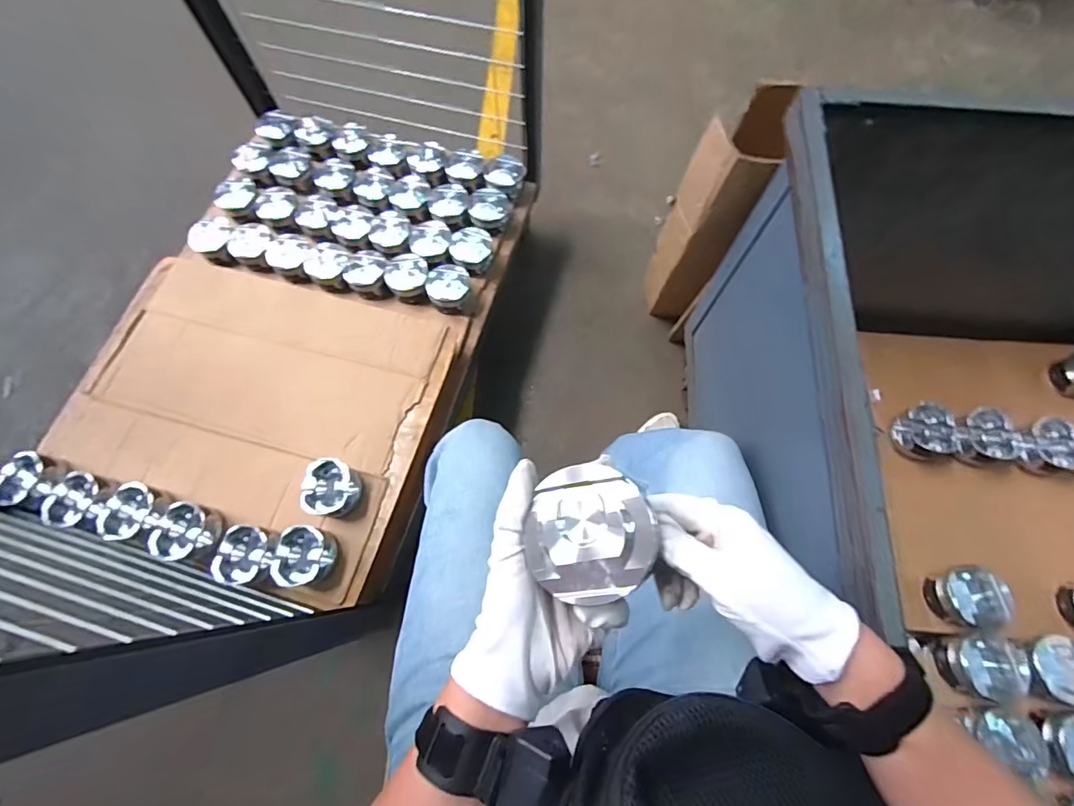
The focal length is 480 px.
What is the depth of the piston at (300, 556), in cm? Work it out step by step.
Endpoints: (270, 559), (339, 559)
Real size ≈ 10.6 cm
Size in pixels = 339 − 270 = 69 px
Depth = focal length × real size / size in pixels = 480 × 10.6 / 69 = 73.7 cm
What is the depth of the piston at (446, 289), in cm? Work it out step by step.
Endpoints: (449, 264), (449, 313)
Real size ≈ 10.0 cm
Size in pixels = 313 − 264 = 49 px
Depth = focal length × real size / size in pixels = 480 × 10.0 / 49 = 98.0 cm
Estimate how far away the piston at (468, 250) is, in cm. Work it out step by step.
Endpoints: (472, 226), (472, 274)
Real size ≈ 9.9 cm
Size in pixels = 274 − 226 = 48 px
Depth = focal length × real size / size in pixels = 480 × 9.9 / 48 = 99.0 cm
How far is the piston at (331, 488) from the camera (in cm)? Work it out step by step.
Endpoints: (300, 488), (364, 488)
Real size ≈ 10.2 cm
Size in pixels = 364 − 300 = 64 px
Depth = focal length × real size / size in pixels = 480 × 10.2 / 64 = 76.5 cm
